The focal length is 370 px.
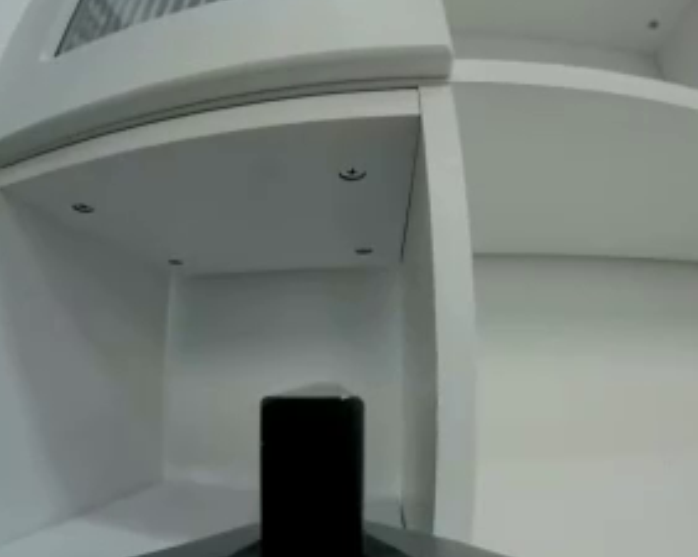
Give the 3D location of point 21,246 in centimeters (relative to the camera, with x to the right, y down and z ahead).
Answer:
(-22.0, -2.9, 20.4)

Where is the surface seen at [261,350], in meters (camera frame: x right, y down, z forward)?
(-0.092, 0.074, 0.377)

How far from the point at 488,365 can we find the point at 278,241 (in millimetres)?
244

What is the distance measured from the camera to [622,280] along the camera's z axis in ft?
1.241

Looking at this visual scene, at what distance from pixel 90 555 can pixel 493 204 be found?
372 mm

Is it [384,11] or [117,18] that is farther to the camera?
[117,18]

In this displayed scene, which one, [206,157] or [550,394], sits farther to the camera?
[550,394]

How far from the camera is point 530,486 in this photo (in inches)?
13.04

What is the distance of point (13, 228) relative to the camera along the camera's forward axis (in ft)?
0.650

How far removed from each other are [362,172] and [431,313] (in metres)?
0.099

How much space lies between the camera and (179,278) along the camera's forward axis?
405 mm

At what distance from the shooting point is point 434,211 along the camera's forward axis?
150 mm

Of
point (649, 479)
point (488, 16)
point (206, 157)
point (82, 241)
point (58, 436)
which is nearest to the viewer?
point (206, 157)

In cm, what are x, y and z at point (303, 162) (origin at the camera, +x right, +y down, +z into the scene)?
(-2.4, -6.3, 20.0)

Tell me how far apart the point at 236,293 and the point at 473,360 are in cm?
31.3

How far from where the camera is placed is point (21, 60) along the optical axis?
19.3cm

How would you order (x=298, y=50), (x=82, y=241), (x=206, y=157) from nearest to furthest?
(x=298, y=50)
(x=206, y=157)
(x=82, y=241)

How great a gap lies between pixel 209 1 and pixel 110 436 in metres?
0.335

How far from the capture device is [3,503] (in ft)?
0.509

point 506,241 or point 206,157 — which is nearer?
point 206,157

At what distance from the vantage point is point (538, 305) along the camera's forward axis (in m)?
0.381

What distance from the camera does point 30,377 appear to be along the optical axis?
0.201m

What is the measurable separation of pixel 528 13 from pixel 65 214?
568mm
